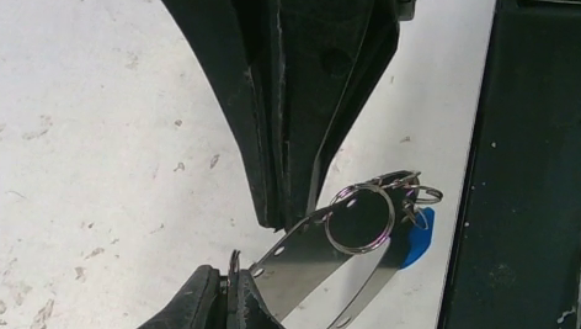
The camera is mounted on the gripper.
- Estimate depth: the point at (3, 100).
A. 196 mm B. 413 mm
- B. 413 mm
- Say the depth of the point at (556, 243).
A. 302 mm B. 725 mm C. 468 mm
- A. 302 mm
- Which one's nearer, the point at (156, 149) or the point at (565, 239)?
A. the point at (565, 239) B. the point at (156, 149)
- A. the point at (565, 239)
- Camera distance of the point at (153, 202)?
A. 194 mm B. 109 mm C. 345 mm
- C. 345 mm
